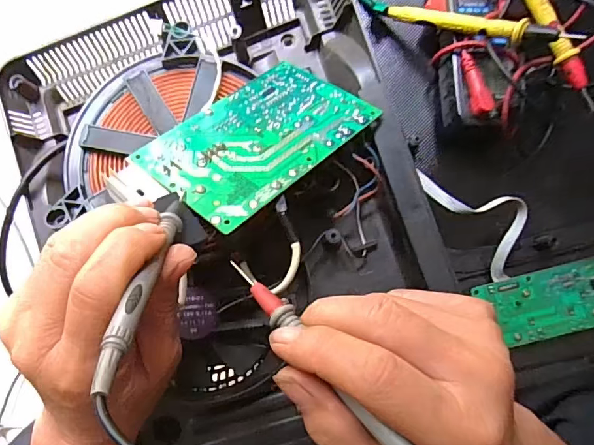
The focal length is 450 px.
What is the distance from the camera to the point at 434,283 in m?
0.312

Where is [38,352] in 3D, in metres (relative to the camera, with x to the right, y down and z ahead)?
(-0.111, 0.056, 0.178)

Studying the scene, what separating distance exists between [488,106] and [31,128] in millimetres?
342

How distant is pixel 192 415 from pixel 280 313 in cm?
17.3

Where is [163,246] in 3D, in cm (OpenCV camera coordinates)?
(-6.2, 1.1, 20.1)

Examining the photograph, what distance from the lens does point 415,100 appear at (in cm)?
37.9

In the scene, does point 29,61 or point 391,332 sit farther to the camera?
point 29,61

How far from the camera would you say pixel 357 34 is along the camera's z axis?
35.0 centimetres

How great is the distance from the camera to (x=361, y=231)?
34.5cm

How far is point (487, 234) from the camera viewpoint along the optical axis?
0.360 meters

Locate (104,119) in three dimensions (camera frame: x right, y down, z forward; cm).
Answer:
(-14.8, -7.8, 34.1)

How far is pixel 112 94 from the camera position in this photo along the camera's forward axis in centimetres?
34.8

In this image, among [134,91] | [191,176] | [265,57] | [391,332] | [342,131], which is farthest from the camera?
[265,57]

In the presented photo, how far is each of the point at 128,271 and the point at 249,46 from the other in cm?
25.9

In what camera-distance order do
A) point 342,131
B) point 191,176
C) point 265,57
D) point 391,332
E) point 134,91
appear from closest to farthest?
point 391,332 → point 191,176 → point 342,131 → point 134,91 → point 265,57

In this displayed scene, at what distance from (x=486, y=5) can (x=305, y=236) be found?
0.207 metres

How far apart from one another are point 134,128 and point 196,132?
0.241 feet

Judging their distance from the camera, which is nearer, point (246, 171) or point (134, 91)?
point (246, 171)

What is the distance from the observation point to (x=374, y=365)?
0.174 metres

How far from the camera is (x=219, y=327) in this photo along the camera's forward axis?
312 millimetres

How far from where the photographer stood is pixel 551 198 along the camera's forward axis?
0.360 meters

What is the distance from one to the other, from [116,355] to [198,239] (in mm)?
107
